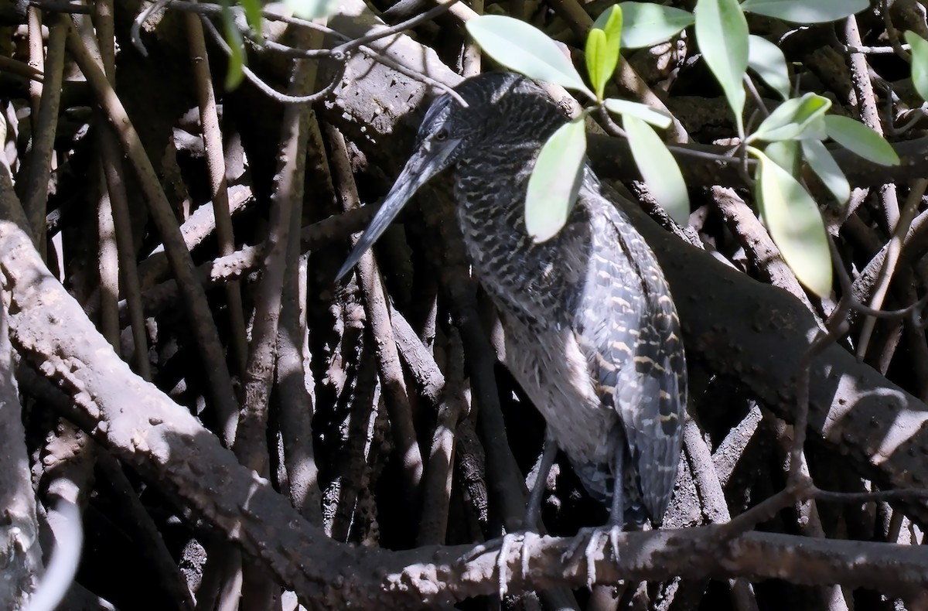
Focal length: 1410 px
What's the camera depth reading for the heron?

Depth: 959 millimeters.

